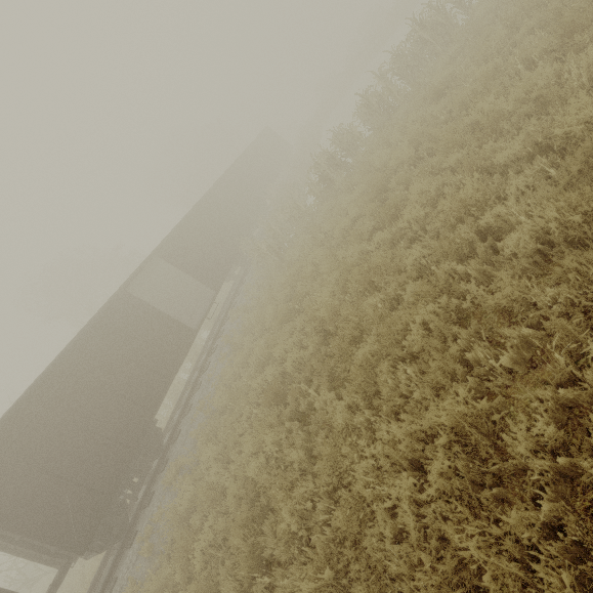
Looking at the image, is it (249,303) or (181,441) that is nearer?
(181,441)

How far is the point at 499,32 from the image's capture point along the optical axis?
7725 mm

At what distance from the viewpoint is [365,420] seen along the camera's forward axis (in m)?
4.92

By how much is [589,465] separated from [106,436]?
11.5 metres

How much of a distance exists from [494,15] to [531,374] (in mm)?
11640

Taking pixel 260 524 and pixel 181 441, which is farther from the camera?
pixel 181 441

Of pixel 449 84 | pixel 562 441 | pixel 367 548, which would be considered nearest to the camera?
pixel 562 441

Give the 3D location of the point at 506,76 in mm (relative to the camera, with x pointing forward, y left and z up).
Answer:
(6723, -4333, 4569)

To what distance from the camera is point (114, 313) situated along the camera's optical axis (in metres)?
12.5

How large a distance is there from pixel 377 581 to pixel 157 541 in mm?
7733

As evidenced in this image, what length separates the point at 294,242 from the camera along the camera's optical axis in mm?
15404

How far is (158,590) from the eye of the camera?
7091 millimetres

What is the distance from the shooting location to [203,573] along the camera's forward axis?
5.78 m

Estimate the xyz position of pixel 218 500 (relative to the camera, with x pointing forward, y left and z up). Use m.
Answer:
(7.45, 1.76, -4.54)

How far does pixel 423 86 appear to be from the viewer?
1141 centimetres

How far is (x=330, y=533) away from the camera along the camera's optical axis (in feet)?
12.6

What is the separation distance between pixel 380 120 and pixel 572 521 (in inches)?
563

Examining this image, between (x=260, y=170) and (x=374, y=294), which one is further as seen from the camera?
(x=260, y=170)

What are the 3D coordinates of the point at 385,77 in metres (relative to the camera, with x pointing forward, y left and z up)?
(14.21, -3.90, 9.69)

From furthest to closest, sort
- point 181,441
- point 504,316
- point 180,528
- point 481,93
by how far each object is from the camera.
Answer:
point 181,441, point 180,528, point 481,93, point 504,316
